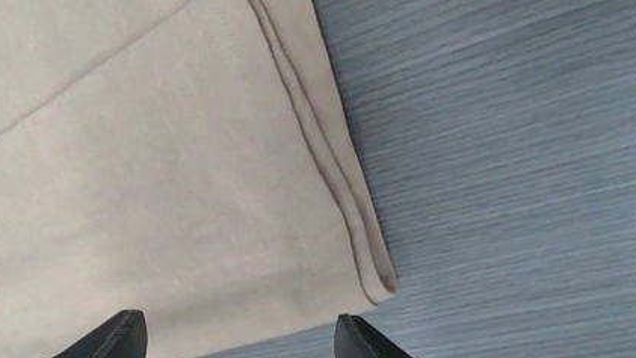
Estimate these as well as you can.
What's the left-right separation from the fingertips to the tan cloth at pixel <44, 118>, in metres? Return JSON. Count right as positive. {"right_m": -0.094}
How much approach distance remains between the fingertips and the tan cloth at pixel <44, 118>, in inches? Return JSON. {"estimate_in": 5.8}
